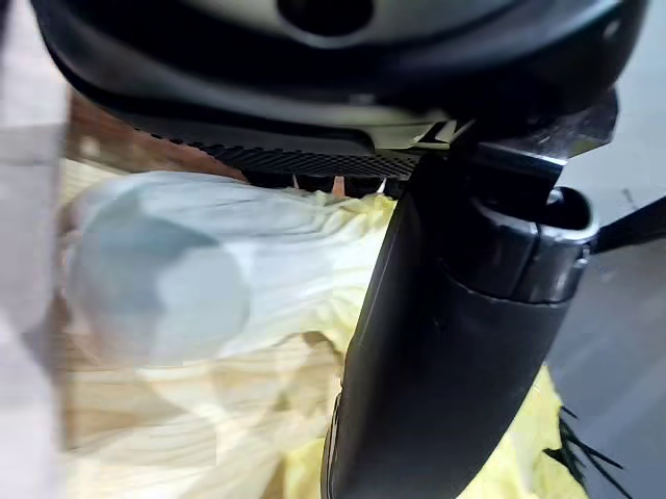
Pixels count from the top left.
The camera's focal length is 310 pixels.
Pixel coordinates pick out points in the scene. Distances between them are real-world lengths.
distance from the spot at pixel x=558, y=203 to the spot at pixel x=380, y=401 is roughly 5.1 cm
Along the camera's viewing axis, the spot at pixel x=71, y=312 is 10.4 cm out.
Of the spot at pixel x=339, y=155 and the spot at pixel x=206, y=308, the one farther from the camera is the spot at pixel x=206, y=308.
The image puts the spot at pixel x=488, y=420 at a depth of 6.1 cm.
